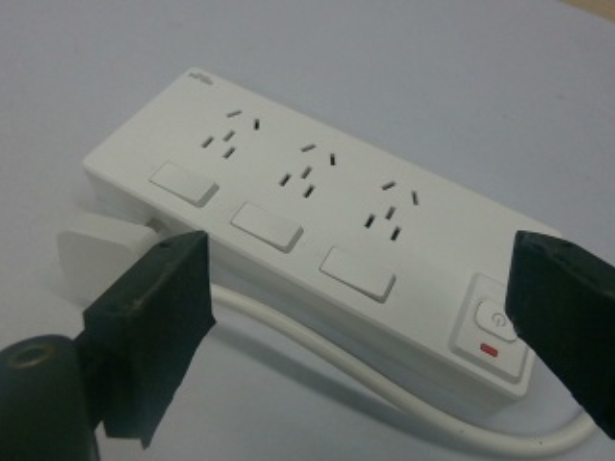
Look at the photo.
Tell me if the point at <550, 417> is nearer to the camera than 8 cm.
nope
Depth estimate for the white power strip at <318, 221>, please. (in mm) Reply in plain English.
The white power strip at <318, 221> has a depth from the camera of 185 mm.
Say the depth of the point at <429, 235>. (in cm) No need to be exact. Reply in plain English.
From the lens, the point at <429, 235> is about 18 cm away.
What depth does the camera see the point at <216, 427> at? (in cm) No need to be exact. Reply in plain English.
The camera is separated from the point at <216, 427> by 16 cm.
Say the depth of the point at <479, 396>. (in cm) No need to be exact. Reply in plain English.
The point at <479, 396> has a depth from the camera of 16 cm.
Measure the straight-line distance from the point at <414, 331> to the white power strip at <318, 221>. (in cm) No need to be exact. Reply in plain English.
From the point at <414, 331> to the white power strip at <318, 221> it is 6 cm.
